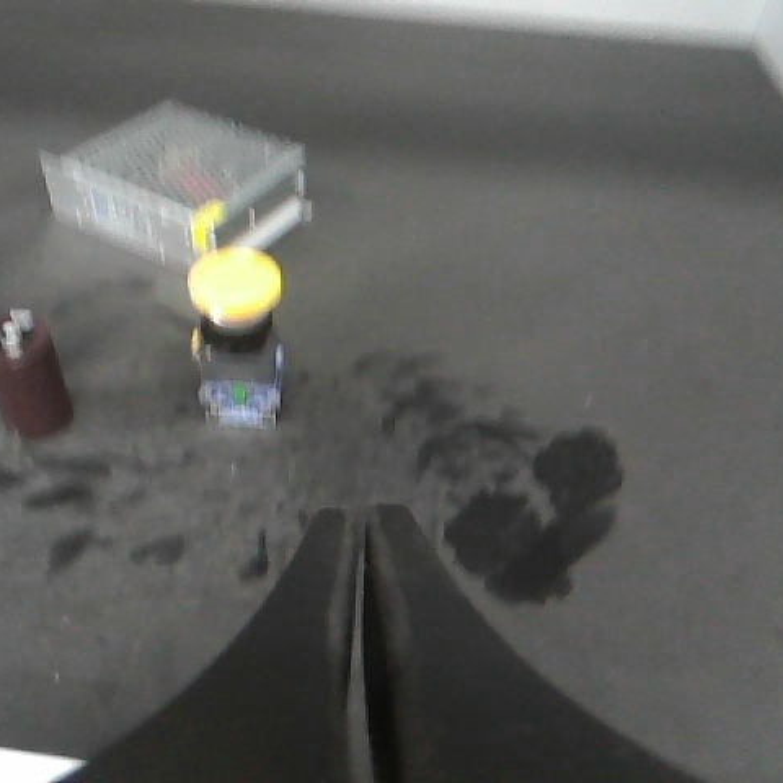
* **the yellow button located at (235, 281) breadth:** 1.5 in
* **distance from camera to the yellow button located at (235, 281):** 13.3 in
